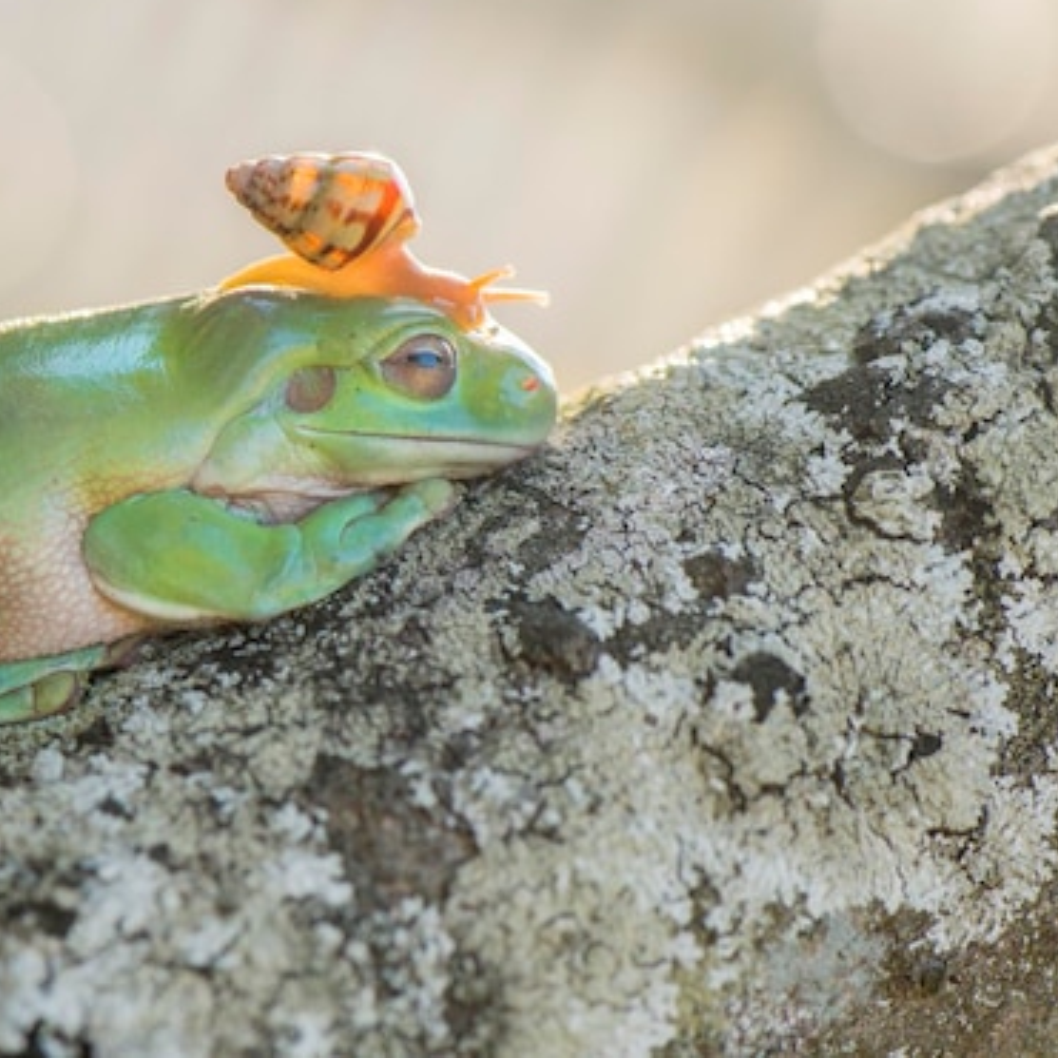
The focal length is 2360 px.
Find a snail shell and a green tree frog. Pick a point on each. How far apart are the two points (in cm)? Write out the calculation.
Snail shell: pixel (326, 203), depth ≈ 18.7 cm
Green tree frog: pixel (69, 494), depth ≈ 19.0 cm
Gap in the image plane ≈ 3.1 cm
Depth gap = 19.0 - 18.7 = 0.3 cm
Total distance = √(gap in the image plane² + depth gap²) = √(3.1² + 0.3²) = 3.1 cm
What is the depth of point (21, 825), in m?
0.159
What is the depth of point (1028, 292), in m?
0.184
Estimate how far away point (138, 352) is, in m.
0.194
